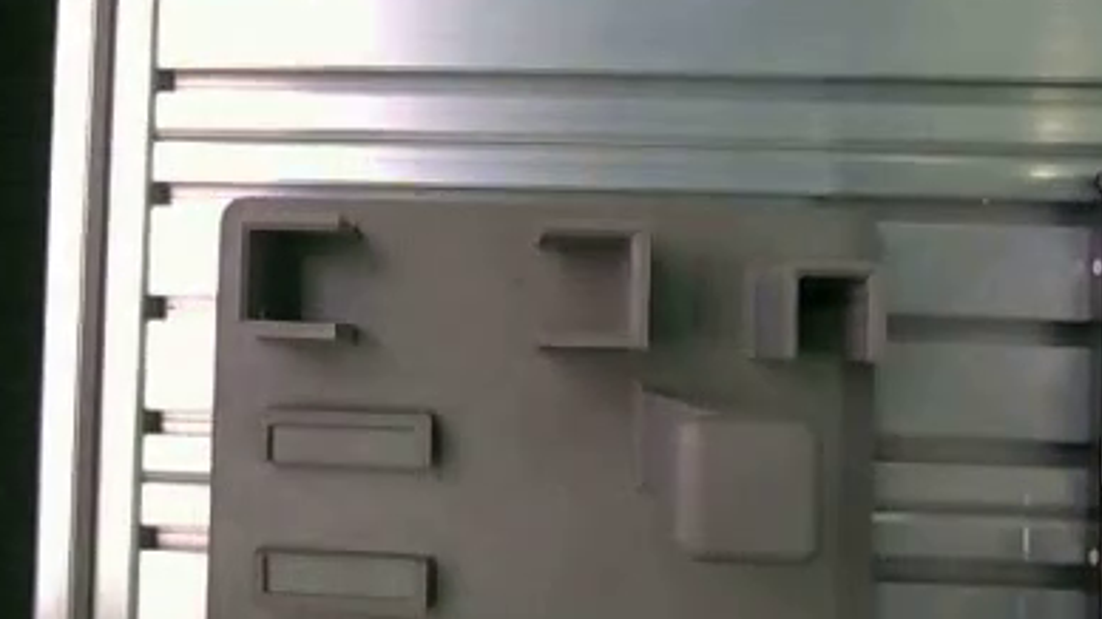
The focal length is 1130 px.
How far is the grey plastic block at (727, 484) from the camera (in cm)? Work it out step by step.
Real span ≈ 3.0 cm
Opposite edges: (727, 413), (727, 560)
Span in the image = 560 - 413 = 147 px
Depth = focal length * real span / span in the image = 1130 * 3.0 / 147 = 23.1 cm
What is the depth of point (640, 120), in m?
0.383
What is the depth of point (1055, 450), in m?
0.368
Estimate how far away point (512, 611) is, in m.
0.373
